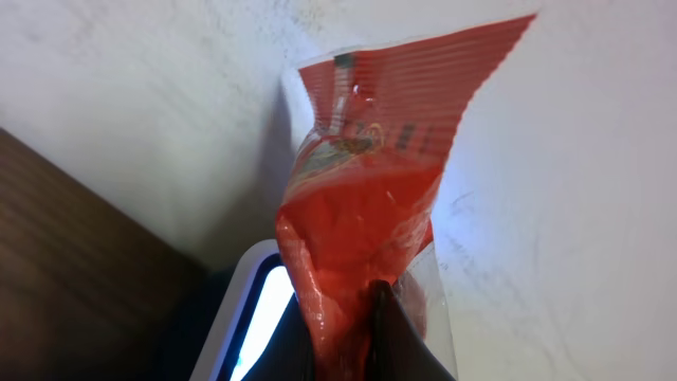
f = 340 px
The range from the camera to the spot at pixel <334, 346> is 6.5 centimetres.
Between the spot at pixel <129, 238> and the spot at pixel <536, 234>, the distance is 24.2 centimetres.
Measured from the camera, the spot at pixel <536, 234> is 20.0 centimetres away.
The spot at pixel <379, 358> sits 6.0 centimetres from the camera.
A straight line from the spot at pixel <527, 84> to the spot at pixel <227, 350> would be 16.7 centimetres long.
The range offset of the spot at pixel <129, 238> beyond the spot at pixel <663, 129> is 4.3 centimetres.
